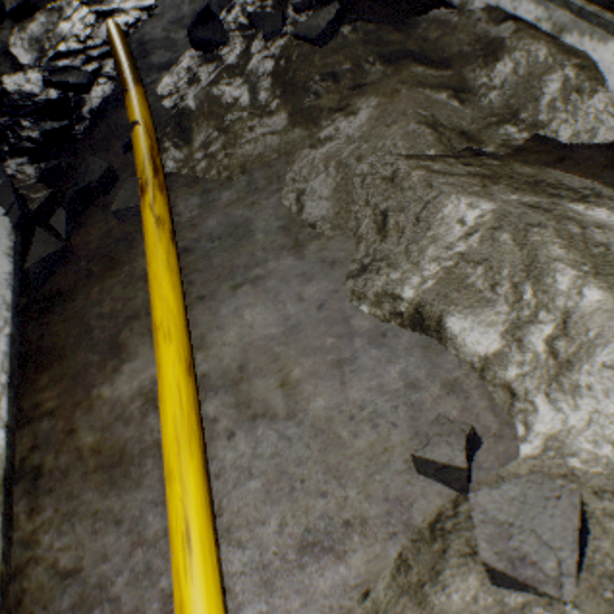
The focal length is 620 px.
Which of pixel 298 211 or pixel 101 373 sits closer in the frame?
pixel 101 373

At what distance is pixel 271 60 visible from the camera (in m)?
1.90

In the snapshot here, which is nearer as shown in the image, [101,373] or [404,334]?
[404,334]

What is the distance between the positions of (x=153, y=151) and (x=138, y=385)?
0.81 m

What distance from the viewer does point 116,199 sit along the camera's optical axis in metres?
1.71

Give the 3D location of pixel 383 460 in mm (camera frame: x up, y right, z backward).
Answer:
(-256, 122, -1118)

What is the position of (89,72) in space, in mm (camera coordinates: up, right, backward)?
(947, -877, -2313)

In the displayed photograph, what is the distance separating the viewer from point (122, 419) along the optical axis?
131 centimetres

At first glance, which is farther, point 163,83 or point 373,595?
point 163,83

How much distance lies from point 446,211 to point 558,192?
23 centimetres

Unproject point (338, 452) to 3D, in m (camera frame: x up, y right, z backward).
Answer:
(-0.25, 0.05, -1.15)

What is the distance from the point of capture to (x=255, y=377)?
1.29 meters

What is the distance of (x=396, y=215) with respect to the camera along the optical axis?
4.49ft

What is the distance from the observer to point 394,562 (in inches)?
40.0

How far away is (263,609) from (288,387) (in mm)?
391

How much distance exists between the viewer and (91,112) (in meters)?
2.20

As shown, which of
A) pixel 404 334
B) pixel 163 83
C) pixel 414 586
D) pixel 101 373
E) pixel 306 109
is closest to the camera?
pixel 414 586

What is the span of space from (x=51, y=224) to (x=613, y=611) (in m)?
1.58

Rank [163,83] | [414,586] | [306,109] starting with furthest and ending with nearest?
[163,83] > [306,109] > [414,586]

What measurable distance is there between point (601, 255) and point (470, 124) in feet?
1.88

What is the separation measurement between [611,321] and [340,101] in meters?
1.04

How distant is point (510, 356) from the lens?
1128 mm

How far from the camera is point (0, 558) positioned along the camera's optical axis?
1147 mm
